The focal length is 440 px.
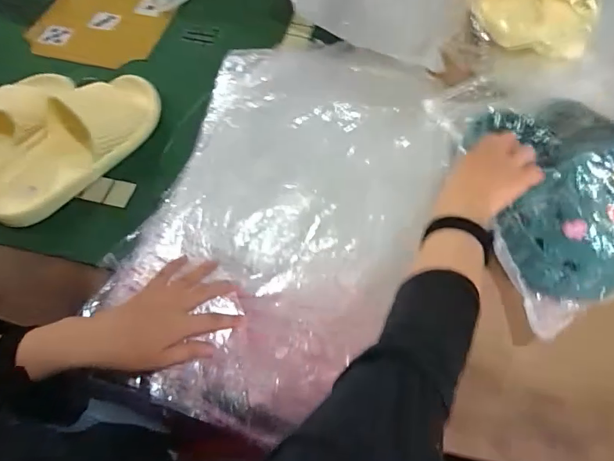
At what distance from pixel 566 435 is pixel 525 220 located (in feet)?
0.775

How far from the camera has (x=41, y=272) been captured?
52.0 centimetres

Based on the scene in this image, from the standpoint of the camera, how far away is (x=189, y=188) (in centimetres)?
53.7

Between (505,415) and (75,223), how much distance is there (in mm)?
548

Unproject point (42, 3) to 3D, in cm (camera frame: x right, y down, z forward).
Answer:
(-45.3, -38.8, 78.6)

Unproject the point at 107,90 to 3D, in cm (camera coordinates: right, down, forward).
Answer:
(-27.6, -19.3, 63.0)

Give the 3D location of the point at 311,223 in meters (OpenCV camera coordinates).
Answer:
(0.006, -0.008, 0.529)

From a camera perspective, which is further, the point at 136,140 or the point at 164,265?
the point at 136,140

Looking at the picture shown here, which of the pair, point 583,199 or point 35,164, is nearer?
point 583,199

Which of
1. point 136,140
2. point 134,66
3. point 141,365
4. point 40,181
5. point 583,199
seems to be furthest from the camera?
point 134,66

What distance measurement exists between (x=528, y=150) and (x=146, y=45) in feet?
1.970

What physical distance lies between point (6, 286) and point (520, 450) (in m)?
0.587

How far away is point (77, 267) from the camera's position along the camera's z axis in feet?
1.736

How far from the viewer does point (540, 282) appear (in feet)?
1.630

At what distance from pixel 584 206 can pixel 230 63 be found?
1.582 ft

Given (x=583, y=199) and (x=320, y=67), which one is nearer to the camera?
(x=583, y=199)

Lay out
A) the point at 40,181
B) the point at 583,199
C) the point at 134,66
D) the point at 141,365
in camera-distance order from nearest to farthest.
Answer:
the point at 141,365
the point at 583,199
the point at 40,181
the point at 134,66

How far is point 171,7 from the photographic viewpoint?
30.97 inches

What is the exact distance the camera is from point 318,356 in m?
0.465

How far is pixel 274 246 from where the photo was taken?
519 millimetres

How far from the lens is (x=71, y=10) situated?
2.538 feet

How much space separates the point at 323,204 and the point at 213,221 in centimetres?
13.3

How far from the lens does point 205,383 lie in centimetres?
47.8
